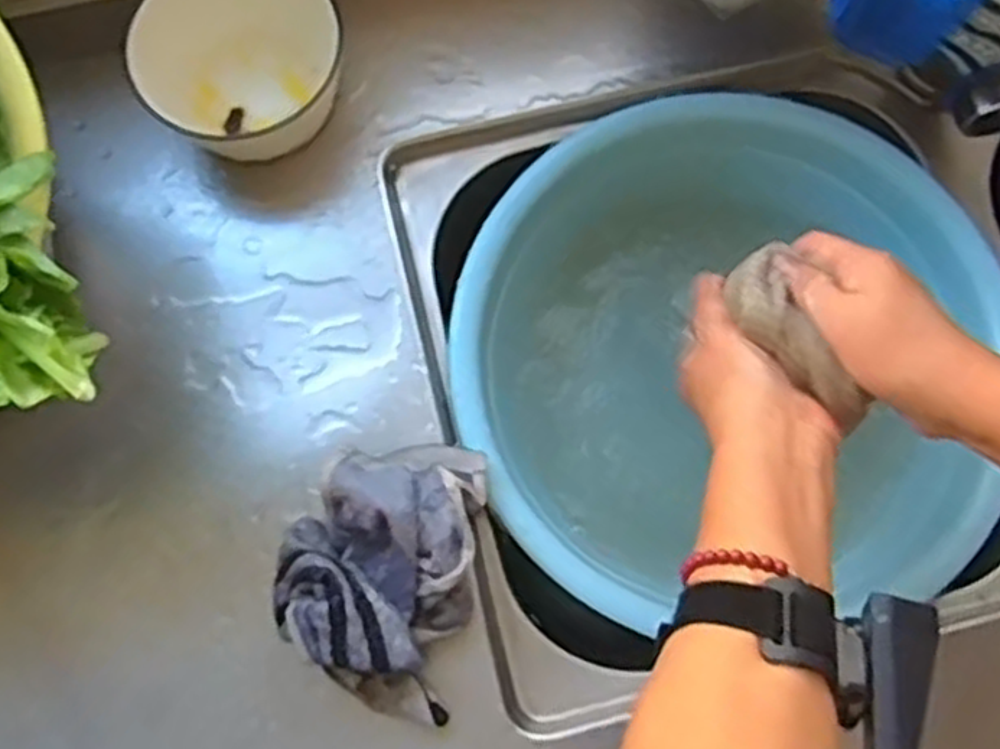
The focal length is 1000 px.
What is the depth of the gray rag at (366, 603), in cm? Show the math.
Edges: (434, 444), (436, 726)
Physical span: about 15.4 cm
Apparent span = sqrt((436 - 434)^2 + (726 - 444)^2) = 282 px
Depth = focal length * physical span / apparent span = 1000 * 15.4 / 282 = 54.6 cm
